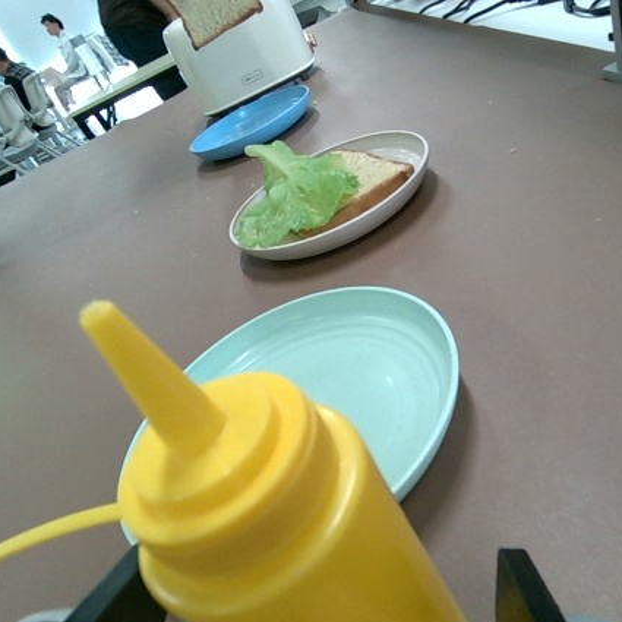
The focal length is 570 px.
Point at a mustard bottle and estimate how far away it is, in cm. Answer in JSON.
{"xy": [280, 545], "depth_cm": 8.8}
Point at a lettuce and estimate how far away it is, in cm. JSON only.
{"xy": [306, 186], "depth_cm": 48.1}
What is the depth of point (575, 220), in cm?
37.5
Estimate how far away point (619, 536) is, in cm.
21.1
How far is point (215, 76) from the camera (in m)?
0.987
